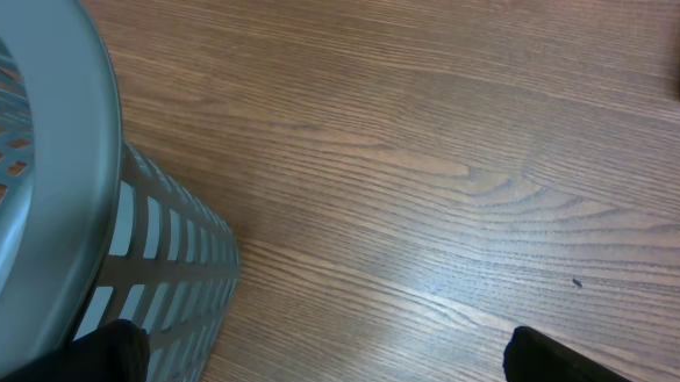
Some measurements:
Measured against the claw, the grey basket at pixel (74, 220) lies left.
In the gripper's frame, the grey basket sits relative to its pointing line, up or down, at four centimetres up.
The depth of the grey basket is eight centimetres.
